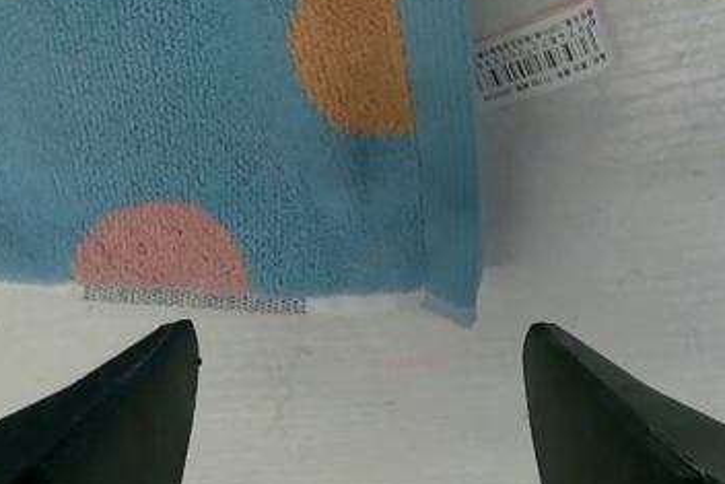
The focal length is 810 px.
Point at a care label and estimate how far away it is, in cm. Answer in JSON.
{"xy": [563, 48], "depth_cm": 16.8}
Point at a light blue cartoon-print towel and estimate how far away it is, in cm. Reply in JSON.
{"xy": [91, 15], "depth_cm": 18.1}
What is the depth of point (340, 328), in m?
0.210
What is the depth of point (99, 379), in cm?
11.1
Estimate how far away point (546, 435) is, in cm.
13.4
